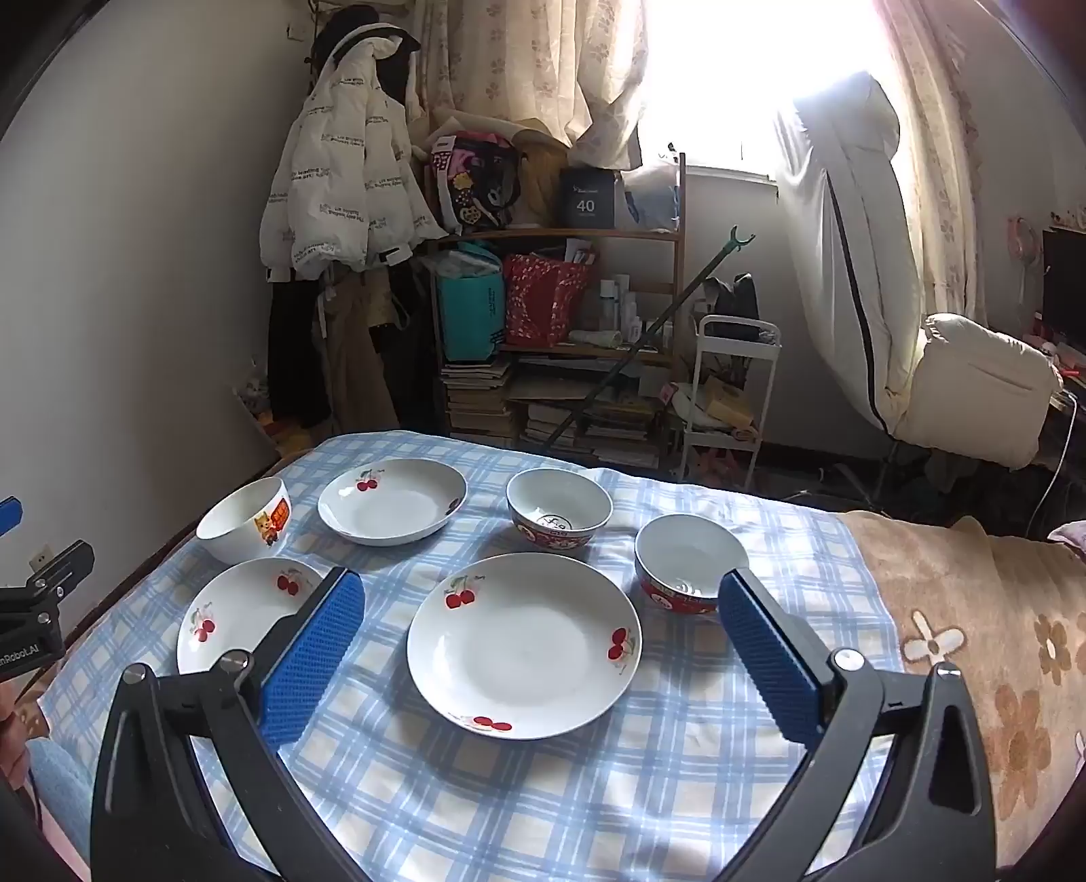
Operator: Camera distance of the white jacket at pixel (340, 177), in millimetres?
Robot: 722 mm
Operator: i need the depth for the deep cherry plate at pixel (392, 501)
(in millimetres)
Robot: 511 mm
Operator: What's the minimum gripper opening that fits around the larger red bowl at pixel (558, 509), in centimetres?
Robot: 11.1 cm
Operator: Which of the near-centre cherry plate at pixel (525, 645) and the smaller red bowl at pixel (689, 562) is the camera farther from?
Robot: The smaller red bowl
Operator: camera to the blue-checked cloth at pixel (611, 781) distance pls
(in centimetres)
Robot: 22.0 cm
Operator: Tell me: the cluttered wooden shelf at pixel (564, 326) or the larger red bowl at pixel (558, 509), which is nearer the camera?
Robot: The larger red bowl
